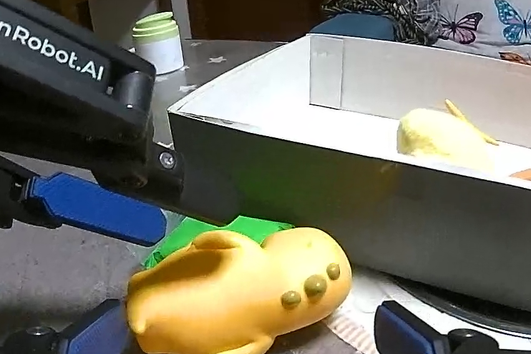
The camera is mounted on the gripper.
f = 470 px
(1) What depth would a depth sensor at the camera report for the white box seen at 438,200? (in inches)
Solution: 7.5
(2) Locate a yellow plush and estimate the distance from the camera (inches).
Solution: 438,137, 9.1 inches
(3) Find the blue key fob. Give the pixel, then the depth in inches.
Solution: Not in frame
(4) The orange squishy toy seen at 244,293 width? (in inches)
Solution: 2.1
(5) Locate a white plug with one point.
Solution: No white plug in this image
